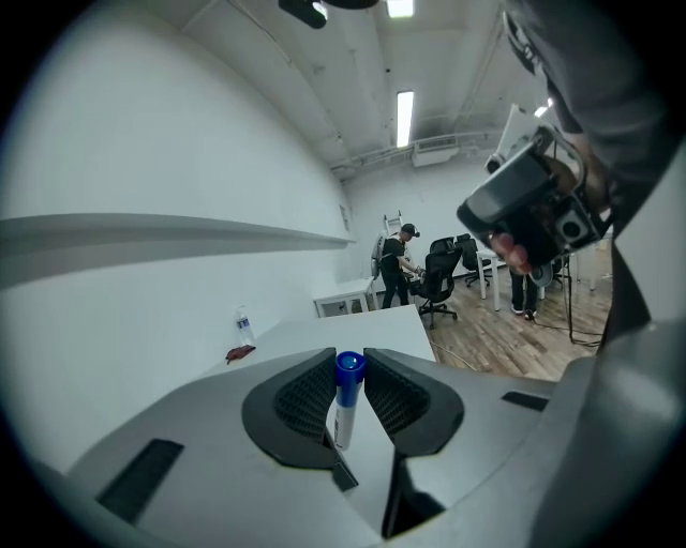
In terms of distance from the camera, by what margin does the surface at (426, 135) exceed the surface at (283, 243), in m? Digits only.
0.98
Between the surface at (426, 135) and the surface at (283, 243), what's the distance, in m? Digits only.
3.28
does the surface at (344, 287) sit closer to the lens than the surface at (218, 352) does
no
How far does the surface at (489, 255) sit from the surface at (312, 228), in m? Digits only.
2.08
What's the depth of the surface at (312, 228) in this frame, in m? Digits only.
1.62
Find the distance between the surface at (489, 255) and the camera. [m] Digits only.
1.55
